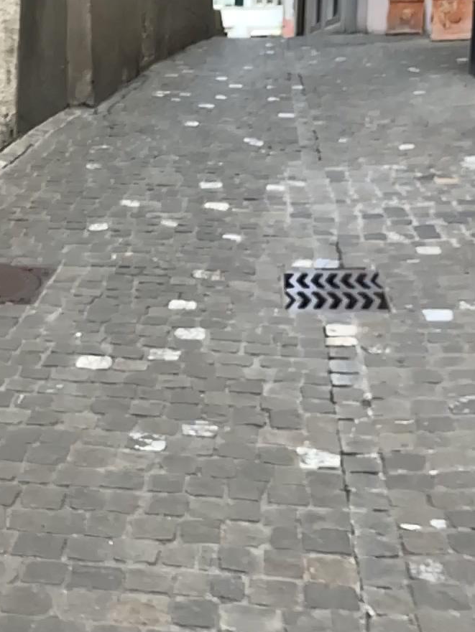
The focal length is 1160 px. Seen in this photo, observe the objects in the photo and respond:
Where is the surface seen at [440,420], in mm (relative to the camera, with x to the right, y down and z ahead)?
(547, 283, 3170)

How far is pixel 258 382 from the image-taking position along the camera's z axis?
339cm

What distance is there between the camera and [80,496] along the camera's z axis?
268 cm

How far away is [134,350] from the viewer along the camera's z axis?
141 inches

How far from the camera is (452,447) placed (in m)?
3.01

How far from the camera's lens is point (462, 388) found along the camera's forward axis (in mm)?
3380

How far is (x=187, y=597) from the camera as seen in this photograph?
230 cm

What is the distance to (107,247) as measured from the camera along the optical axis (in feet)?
15.3

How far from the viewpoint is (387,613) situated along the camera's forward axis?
229cm

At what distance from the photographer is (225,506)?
8.77 feet
